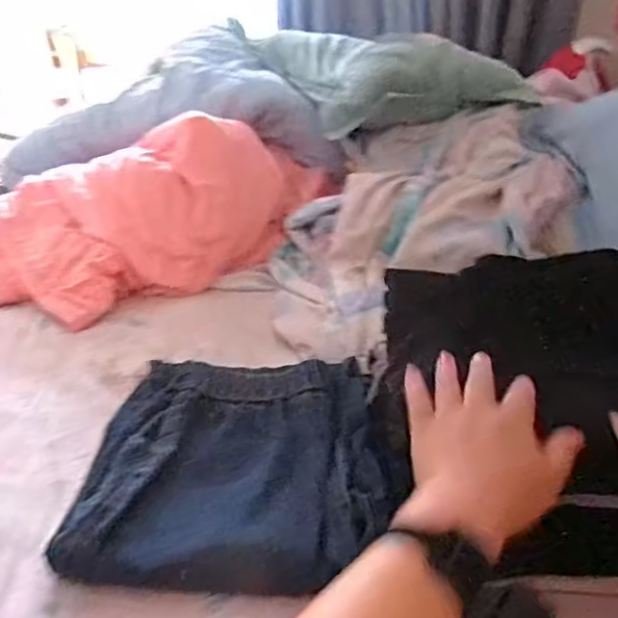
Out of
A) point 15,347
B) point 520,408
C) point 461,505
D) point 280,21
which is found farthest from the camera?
point 280,21

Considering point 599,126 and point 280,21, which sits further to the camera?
point 280,21

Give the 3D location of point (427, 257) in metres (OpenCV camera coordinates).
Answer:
(0.179, -0.078, 0.947)

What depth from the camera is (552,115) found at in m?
1.34

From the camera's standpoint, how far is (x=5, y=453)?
65.9 cm

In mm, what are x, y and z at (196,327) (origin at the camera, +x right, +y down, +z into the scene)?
(-163, 27, 905)

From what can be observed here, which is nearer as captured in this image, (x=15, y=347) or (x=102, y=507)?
(x=102, y=507)

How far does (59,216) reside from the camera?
98.5 cm

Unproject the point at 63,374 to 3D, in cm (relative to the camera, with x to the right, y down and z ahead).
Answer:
(-31.6, 8.5, 79.5)

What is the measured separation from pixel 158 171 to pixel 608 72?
2.14 meters

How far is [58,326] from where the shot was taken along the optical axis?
88.0 centimetres

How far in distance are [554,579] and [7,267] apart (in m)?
0.85

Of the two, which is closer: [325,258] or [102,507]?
[102,507]

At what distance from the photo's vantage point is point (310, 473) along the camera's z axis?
59.1 centimetres

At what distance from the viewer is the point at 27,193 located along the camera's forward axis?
1.05m

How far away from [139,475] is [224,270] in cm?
50.3

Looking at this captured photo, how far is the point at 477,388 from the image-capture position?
49.3 cm

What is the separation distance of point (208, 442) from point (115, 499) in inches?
4.24

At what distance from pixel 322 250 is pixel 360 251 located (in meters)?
0.06

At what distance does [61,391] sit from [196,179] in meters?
0.40

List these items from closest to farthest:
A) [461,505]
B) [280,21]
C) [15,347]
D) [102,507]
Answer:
1. [461,505]
2. [102,507]
3. [15,347]
4. [280,21]

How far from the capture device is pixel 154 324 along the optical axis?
904 millimetres

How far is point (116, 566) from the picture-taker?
534mm
